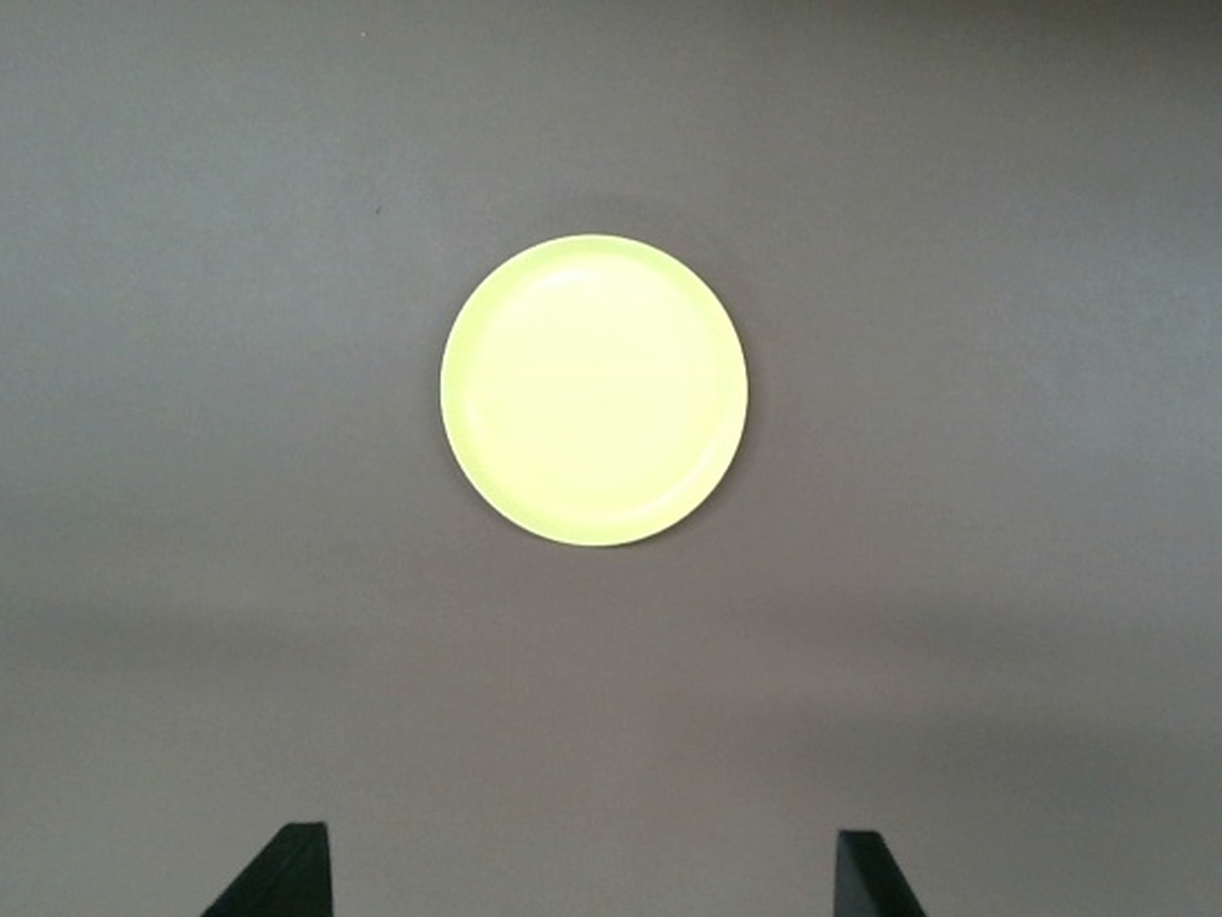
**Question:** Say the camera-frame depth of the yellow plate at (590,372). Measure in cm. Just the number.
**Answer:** 52.5

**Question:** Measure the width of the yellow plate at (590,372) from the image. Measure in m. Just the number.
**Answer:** 0.184

